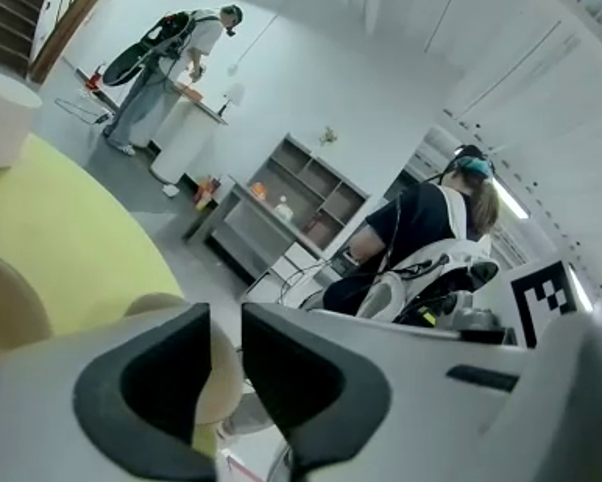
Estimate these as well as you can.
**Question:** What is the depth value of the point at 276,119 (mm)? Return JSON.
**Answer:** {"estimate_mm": 1957}

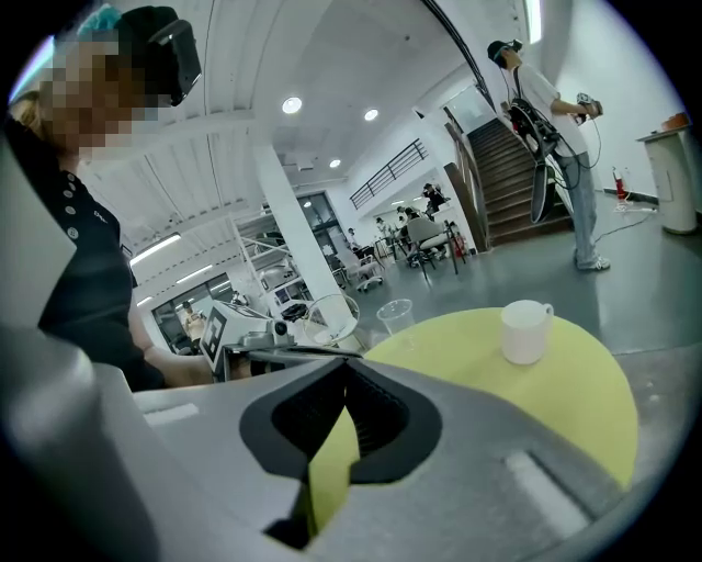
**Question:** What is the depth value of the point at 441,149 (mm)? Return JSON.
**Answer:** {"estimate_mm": 1981}

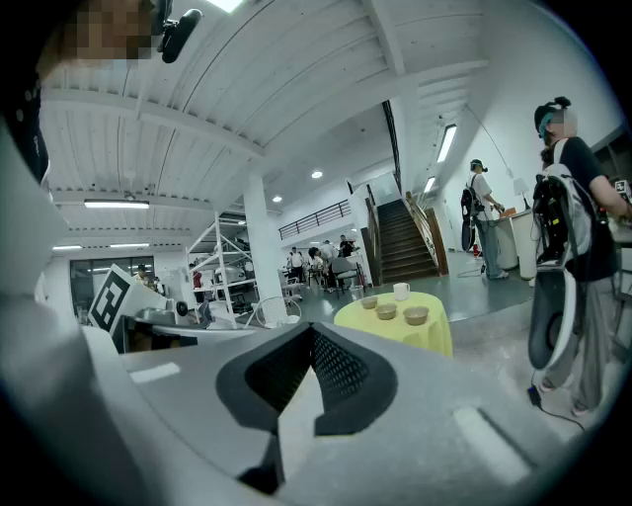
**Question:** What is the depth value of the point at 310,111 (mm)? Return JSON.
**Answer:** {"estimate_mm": 1428}

